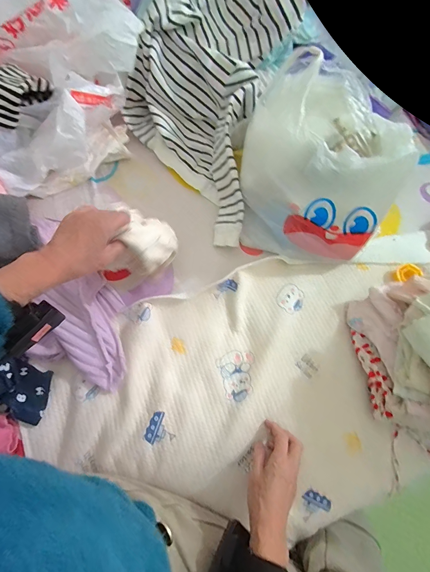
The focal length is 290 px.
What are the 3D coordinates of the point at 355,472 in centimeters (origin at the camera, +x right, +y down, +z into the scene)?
(24.5, 32.5, 49.7)

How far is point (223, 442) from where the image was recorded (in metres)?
0.484

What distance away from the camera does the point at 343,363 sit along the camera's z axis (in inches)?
20.81

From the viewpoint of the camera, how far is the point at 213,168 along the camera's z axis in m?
0.633

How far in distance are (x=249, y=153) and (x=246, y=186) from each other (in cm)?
5.9

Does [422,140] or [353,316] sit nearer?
[353,316]

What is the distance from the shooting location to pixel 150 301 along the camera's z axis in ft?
1.766

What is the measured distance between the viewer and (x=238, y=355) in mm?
539

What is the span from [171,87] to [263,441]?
0.741 m

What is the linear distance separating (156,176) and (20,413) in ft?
1.824

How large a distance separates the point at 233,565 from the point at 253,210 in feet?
1.785

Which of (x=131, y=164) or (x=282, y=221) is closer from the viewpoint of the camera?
(x=282, y=221)

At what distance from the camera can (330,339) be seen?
0.546 meters

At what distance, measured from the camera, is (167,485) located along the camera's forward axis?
0.478 meters

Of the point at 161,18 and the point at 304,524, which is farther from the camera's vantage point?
the point at 161,18

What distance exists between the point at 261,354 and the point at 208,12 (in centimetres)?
70.1

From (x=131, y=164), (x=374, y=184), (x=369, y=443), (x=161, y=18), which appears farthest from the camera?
(x=131, y=164)

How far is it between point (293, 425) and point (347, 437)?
0.092 metres

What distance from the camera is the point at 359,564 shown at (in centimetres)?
46.4

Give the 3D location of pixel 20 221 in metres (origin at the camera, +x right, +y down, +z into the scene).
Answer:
(-0.317, -0.106, 0.468)

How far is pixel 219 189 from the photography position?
2.083 ft

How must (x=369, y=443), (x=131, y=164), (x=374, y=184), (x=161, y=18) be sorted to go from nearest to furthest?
(x=374, y=184)
(x=369, y=443)
(x=161, y=18)
(x=131, y=164)

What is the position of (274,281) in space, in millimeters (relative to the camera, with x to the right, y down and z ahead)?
(120, -8, 577)
